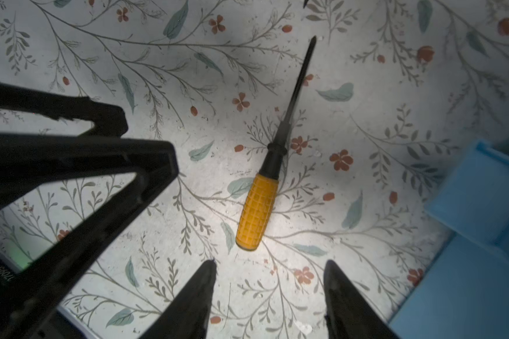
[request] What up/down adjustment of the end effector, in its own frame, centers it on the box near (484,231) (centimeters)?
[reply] up 0.4
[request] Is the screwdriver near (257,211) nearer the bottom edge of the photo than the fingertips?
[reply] no
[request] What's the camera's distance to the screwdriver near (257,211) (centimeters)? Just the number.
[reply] 14.6
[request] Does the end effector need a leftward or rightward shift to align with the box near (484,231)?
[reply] right
